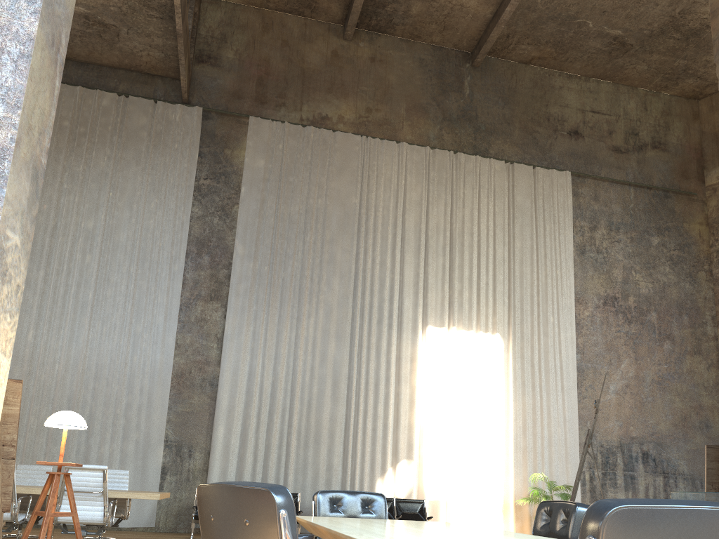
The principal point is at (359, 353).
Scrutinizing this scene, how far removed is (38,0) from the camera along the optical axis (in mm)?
3899

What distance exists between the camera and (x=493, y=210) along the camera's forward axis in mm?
14195

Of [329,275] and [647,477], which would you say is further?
[647,477]

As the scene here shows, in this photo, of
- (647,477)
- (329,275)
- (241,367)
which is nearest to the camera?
(241,367)

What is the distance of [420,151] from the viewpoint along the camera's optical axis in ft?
46.1

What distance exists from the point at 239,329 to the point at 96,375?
2.77 m

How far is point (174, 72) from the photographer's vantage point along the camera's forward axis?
1306cm

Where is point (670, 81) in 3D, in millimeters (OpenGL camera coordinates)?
(7967, 6956, -15822)

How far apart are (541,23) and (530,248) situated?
5.15m

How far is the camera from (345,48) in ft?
47.1

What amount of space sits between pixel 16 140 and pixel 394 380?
9750 mm

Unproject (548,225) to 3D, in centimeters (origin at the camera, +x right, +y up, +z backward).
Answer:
(442, 297, -1441)

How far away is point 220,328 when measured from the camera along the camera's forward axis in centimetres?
1236

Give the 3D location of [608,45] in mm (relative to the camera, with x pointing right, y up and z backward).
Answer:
(5921, 7321, -14678)

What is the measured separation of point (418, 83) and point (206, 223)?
6194mm

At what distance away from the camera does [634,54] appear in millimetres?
14934

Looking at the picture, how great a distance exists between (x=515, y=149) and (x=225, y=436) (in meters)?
9.58

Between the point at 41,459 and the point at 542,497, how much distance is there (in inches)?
370

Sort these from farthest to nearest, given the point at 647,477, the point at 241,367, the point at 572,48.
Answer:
1. the point at 572,48
2. the point at 647,477
3. the point at 241,367

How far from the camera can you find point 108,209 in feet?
40.1

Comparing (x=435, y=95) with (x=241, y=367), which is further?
(x=435, y=95)

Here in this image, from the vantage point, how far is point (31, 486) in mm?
7693

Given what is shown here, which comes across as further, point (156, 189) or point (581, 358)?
point (581, 358)
